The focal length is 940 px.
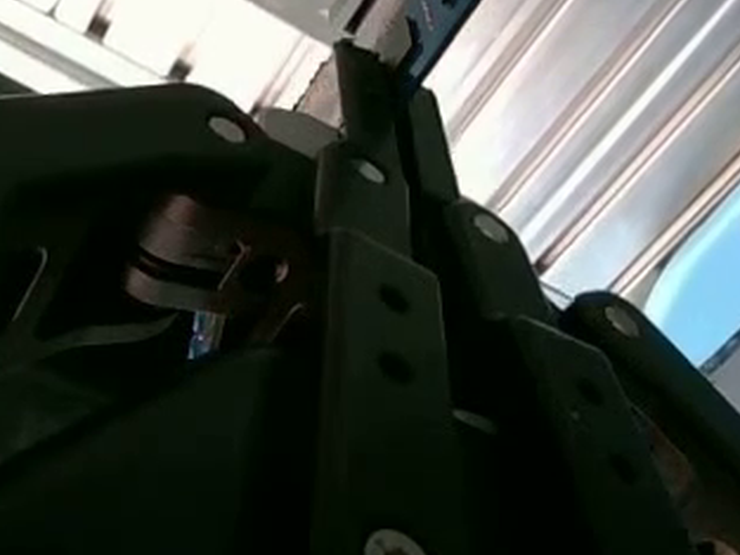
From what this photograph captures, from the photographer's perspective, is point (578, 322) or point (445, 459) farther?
point (578, 322)

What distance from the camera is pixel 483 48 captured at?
15.70 inches

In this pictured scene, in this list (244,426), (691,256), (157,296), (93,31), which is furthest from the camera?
(691,256)

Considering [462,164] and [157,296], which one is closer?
[157,296]

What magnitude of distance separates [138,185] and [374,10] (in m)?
0.277

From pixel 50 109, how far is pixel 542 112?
34.1cm

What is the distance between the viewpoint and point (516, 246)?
0.434ft

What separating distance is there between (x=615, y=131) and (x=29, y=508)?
391 millimetres

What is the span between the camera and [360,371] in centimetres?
8.6

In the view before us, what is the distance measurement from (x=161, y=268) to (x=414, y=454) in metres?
0.045

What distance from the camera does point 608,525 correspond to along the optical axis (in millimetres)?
83

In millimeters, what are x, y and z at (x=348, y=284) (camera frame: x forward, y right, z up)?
(96, -2, -1)

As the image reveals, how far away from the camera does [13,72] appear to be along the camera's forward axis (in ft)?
1.315

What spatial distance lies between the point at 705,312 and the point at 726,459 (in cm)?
34.9

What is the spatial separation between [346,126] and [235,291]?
3.6 centimetres

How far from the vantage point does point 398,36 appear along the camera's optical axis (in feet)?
0.527

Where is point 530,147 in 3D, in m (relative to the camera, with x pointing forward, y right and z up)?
(0.430, 0.073, 0.060)

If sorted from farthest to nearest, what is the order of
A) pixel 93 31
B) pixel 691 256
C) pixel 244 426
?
1. pixel 691 256
2. pixel 93 31
3. pixel 244 426

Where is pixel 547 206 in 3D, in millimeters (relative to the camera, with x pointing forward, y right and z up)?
(449, 83, 34)

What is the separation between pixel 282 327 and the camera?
0.105 m

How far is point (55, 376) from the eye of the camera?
3.95 inches

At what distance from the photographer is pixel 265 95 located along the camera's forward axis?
413 millimetres

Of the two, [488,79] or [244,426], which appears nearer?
[244,426]
